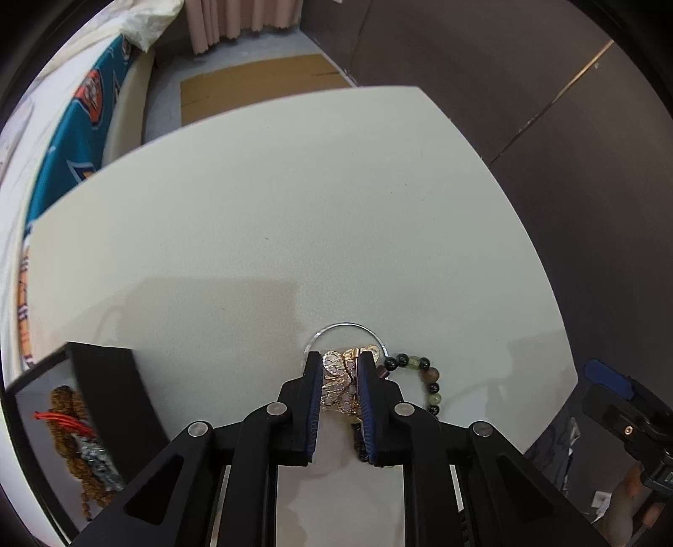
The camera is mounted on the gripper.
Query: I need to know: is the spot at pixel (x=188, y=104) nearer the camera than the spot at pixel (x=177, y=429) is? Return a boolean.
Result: false
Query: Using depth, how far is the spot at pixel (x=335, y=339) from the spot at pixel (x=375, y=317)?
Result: 27mm
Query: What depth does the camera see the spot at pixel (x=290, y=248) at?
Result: 149mm
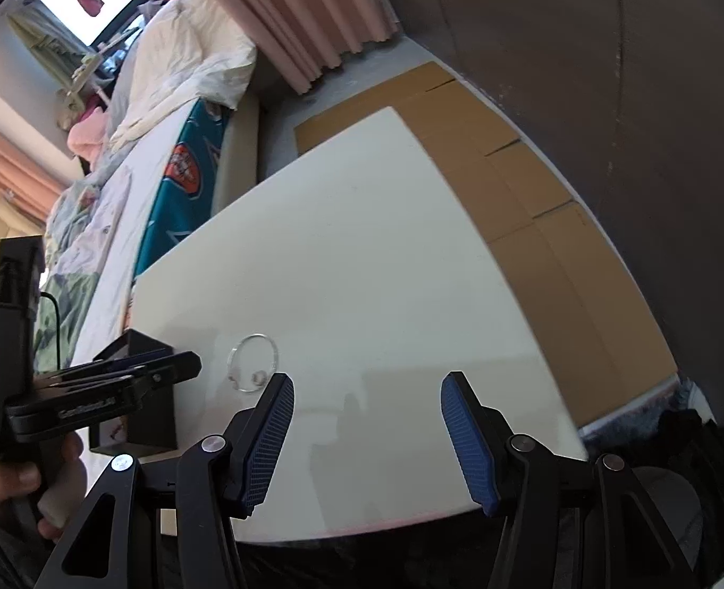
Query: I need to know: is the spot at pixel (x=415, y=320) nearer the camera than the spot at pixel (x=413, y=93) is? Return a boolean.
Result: true
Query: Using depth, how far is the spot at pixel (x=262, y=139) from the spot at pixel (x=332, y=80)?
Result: 464mm
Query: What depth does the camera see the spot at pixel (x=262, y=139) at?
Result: 1370mm
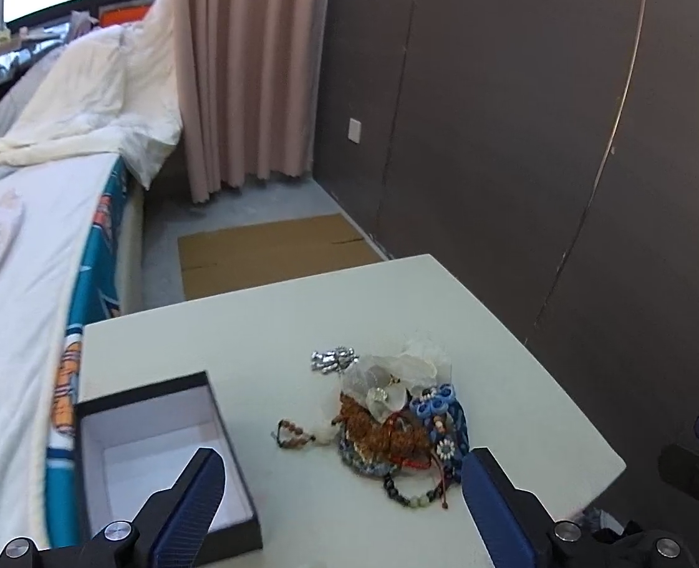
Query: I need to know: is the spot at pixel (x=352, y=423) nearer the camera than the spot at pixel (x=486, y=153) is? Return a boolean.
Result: true
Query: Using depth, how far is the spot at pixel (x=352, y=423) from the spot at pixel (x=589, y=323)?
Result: 606mm
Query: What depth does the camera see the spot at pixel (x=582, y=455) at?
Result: 274mm
